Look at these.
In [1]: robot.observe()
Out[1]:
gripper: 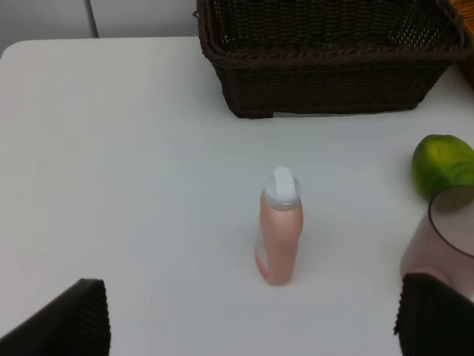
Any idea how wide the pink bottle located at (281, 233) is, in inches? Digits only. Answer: 1.3
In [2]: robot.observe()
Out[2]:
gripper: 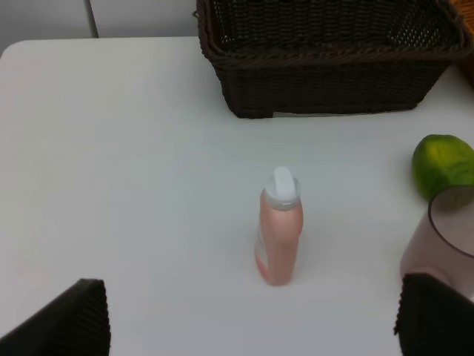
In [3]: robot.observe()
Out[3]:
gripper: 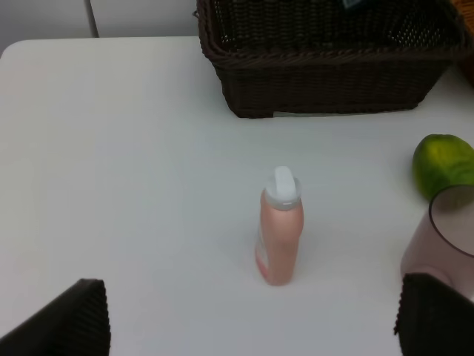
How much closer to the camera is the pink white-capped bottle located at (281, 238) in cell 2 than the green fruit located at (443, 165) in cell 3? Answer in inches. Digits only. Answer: 3.5
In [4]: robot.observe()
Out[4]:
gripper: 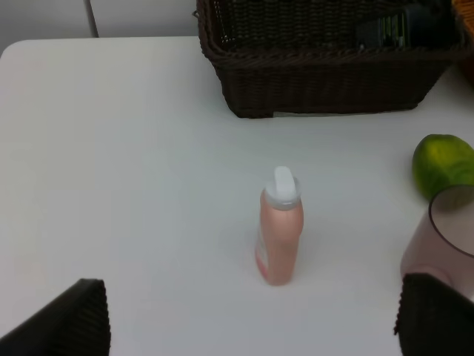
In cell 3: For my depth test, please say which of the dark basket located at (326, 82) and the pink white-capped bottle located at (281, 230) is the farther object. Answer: dark basket
